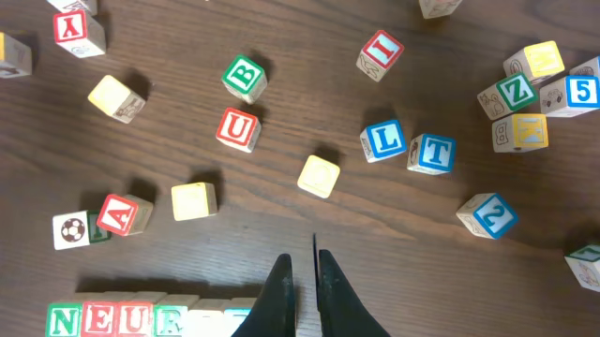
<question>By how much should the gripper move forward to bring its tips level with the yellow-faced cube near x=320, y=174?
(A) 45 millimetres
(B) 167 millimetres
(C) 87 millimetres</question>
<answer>(B) 167 millimetres</answer>
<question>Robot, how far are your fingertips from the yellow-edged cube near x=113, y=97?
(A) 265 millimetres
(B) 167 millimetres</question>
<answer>(A) 265 millimetres</answer>
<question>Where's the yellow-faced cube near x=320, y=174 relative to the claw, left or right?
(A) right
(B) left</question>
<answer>(A) right</answer>
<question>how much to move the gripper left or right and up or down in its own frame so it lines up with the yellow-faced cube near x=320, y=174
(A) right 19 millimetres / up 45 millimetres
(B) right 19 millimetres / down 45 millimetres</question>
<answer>(B) right 19 millimetres / down 45 millimetres</answer>
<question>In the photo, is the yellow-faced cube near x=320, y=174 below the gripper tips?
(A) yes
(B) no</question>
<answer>(B) no</answer>
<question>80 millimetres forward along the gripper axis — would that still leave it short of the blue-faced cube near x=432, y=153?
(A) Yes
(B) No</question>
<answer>(A) Yes</answer>
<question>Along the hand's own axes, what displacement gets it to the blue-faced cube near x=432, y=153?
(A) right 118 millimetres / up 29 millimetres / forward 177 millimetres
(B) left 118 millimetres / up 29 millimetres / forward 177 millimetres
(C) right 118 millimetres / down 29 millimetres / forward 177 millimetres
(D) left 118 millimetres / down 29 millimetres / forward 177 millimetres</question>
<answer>(C) right 118 millimetres / down 29 millimetres / forward 177 millimetres</answer>
